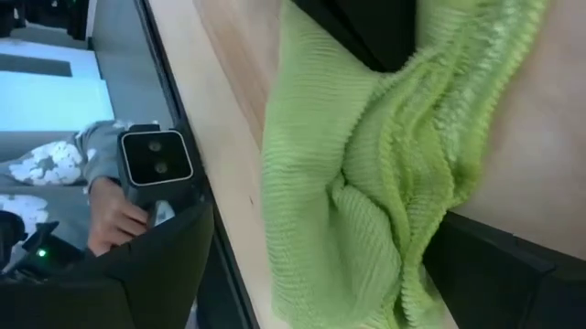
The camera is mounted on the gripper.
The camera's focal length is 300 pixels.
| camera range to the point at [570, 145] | 2.9 inches |
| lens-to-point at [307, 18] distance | 4.3 inches |
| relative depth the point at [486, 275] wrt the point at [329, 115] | -1.3 inches |
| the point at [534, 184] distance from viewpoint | 3.1 inches |
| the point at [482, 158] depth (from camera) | 3.4 inches |
